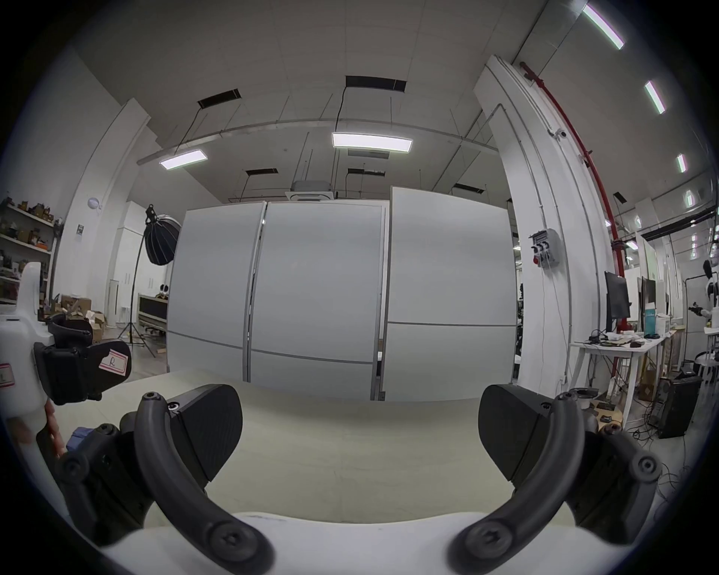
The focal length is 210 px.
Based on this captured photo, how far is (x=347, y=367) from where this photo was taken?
1.468 meters

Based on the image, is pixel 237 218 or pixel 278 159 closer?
pixel 237 218

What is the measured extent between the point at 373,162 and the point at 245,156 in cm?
417.1

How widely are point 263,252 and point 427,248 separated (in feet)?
4.226

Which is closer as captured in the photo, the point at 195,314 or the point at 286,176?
the point at 195,314

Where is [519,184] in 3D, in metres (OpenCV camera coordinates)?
(2.159, -1.399, 2.116)

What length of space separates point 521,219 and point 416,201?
1729mm

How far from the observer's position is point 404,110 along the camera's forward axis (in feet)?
12.005

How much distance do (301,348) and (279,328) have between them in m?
0.221

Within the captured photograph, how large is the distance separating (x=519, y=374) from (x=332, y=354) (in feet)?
7.431

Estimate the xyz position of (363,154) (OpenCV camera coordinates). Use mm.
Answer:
(133, -4041, 5618)

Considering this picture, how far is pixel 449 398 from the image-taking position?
4.680ft

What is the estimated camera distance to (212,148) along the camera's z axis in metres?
4.697

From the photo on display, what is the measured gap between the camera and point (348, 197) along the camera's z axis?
7643 millimetres

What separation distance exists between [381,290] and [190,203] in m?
9.063

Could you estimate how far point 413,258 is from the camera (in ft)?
5.139

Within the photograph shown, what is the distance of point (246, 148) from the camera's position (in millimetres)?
5041

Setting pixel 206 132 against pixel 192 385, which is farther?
pixel 206 132

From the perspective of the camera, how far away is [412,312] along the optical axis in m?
1.514

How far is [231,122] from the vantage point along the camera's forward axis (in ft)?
12.245

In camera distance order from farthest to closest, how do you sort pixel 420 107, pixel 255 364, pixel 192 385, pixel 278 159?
pixel 278 159, pixel 420 107, pixel 255 364, pixel 192 385

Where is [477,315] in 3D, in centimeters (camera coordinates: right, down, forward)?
(93.5, 21.3, 152.0)

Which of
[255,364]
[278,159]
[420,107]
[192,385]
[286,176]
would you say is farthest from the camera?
[286,176]
